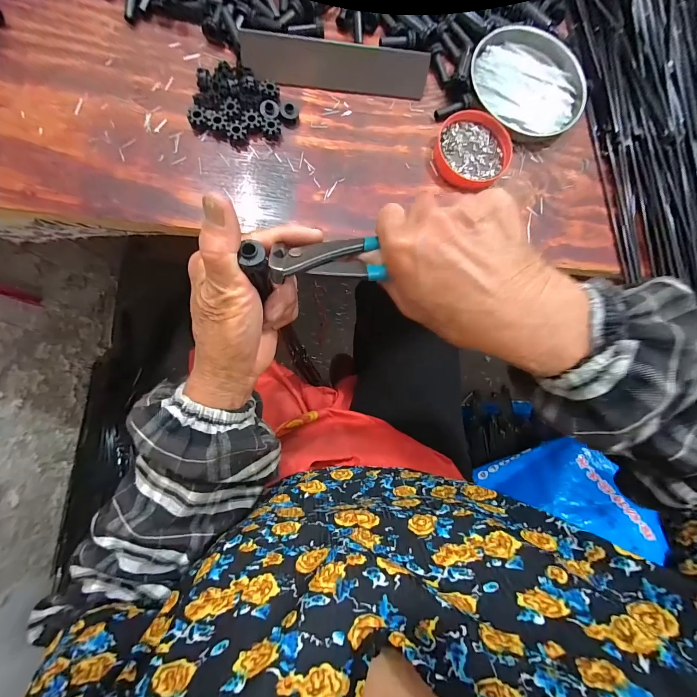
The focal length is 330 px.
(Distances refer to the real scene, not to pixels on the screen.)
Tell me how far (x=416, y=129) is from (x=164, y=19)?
28.1 centimetres

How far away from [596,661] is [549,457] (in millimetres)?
782

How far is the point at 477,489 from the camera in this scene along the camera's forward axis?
0.849 ft

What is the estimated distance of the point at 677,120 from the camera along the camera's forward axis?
0.355 meters

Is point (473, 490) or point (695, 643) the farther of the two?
point (473, 490)

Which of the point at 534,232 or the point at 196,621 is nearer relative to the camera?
the point at 196,621

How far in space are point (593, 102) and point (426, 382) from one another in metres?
0.385

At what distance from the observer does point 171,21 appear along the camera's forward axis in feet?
1.099

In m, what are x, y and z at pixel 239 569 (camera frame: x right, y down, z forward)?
(-0.065, 0.132, 0.194)

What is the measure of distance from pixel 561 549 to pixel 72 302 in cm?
110.1

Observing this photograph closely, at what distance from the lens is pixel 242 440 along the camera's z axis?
236 mm

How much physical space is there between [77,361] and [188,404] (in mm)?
904

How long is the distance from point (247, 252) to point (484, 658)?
229mm

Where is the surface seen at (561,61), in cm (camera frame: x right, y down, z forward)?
(25.1, -33.8, 38.4)

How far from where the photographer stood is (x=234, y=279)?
0.643 ft

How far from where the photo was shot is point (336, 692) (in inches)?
5.42

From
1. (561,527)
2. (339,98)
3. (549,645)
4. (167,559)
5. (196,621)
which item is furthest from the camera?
(339,98)

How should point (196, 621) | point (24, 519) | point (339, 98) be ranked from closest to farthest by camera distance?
point (196, 621) < point (339, 98) < point (24, 519)

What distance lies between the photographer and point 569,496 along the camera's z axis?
0.727m

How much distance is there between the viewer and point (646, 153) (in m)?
0.366

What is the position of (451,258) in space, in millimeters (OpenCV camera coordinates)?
(54, -48, 172)

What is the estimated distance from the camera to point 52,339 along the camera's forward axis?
31.21 inches

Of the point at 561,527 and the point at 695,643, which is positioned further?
the point at 561,527
